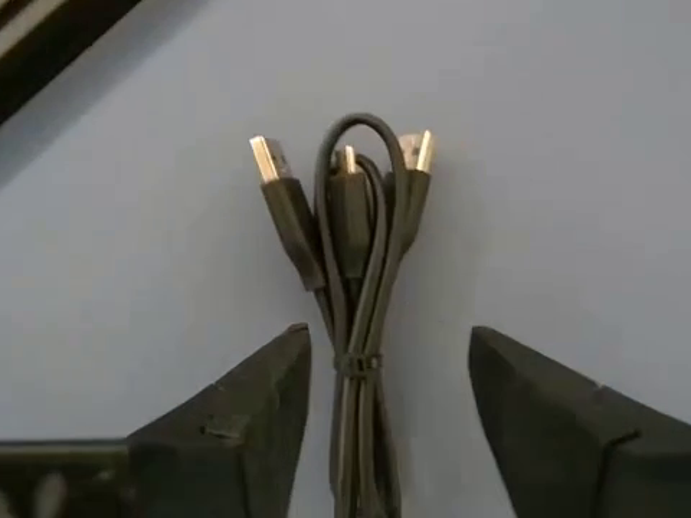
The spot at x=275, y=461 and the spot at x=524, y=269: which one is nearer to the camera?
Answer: The spot at x=275, y=461.
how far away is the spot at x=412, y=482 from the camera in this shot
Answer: About 151 mm.
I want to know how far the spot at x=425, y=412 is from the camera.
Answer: About 153 mm.
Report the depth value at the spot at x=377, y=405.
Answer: About 140 mm.
